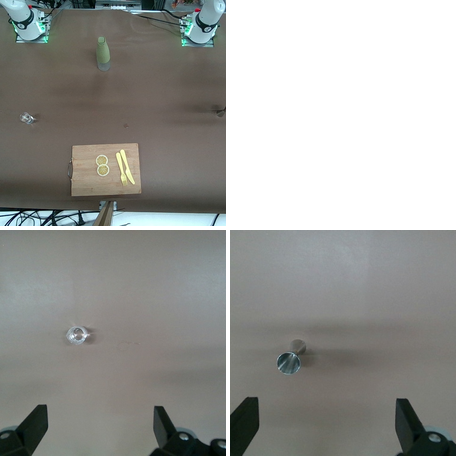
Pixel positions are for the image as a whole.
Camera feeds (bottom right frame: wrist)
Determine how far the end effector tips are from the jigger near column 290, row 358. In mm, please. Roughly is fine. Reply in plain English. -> That's about 340 millimetres.
